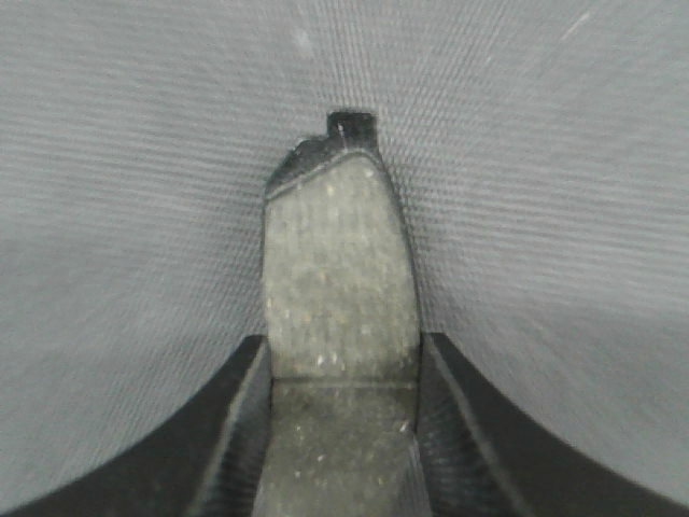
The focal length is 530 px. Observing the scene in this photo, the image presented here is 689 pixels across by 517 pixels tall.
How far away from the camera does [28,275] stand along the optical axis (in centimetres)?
14.1

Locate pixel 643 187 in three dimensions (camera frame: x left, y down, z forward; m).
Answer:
(-0.070, -0.013, 0.126)

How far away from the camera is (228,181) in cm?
13.4

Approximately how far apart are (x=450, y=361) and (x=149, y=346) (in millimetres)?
81

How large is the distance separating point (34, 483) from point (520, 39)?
173 millimetres

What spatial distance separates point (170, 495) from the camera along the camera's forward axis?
0.062 m

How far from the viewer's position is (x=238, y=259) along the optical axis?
13.6cm

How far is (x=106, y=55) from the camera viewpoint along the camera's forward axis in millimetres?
134

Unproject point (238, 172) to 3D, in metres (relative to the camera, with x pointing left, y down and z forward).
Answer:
(0.027, -0.018, 0.134)

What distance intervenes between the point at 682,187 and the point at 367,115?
7.6 centimetres

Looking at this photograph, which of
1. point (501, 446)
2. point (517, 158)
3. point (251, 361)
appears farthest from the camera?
point (517, 158)

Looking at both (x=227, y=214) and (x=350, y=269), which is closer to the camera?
(x=350, y=269)

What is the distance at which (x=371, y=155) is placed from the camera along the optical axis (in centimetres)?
11.3

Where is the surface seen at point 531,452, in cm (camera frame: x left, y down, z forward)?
(-2.5, 2.8, 7.1)

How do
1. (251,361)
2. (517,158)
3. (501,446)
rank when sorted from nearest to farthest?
(501,446) < (251,361) < (517,158)

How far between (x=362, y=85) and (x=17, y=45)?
88mm

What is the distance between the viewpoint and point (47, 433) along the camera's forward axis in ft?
0.478

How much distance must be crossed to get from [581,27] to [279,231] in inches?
3.32

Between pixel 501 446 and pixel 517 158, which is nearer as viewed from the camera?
pixel 501 446

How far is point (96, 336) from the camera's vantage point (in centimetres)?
14.1

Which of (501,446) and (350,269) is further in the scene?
(350,269)

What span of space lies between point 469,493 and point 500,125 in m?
0.084

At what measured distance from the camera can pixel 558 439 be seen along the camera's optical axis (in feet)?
0.253
